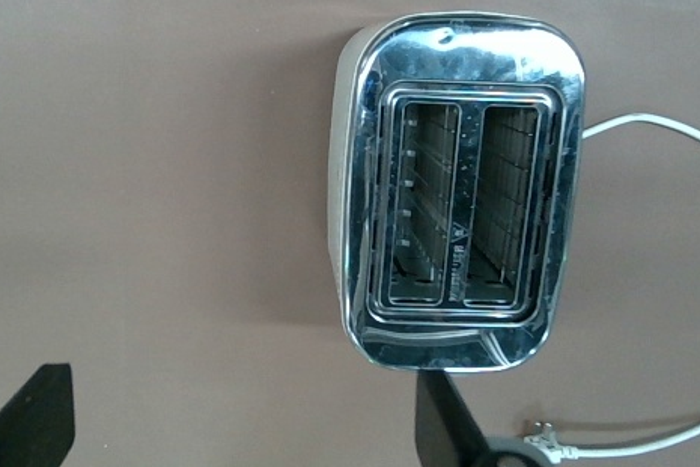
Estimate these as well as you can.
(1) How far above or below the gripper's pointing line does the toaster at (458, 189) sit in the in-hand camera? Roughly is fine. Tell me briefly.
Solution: 2 centimetres up in the wrist view.
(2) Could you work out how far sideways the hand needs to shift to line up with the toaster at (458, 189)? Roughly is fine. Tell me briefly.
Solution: Around 13 centimetres right.
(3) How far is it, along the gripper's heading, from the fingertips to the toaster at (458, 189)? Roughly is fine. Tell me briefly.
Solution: About 23 centimetres.
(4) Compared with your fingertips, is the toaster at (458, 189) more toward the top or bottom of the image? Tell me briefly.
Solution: The toaster at (458, 189) is nearer the top of the image than the fingertips.
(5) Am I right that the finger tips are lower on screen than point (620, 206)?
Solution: Yes.
